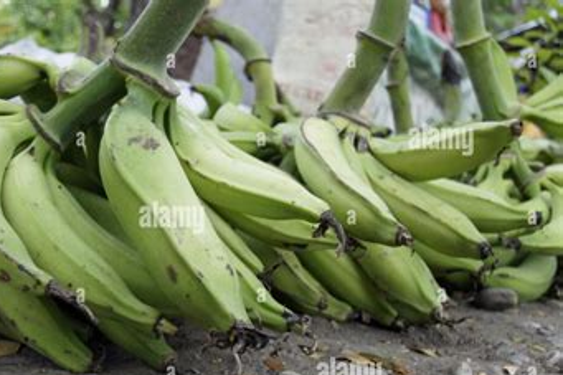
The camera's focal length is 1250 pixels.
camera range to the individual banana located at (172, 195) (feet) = 3.5
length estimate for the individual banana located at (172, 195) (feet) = 0.7
